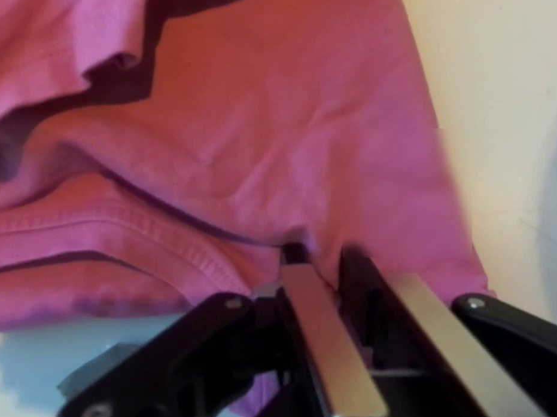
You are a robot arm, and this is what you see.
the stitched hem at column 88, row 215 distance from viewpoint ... 15 cm
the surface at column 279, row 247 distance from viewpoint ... 16 cm
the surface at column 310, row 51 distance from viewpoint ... 17 cm
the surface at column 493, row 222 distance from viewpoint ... 20 cm
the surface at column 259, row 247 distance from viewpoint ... 16 cm
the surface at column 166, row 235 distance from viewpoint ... 15 cm
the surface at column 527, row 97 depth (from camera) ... 20 cm
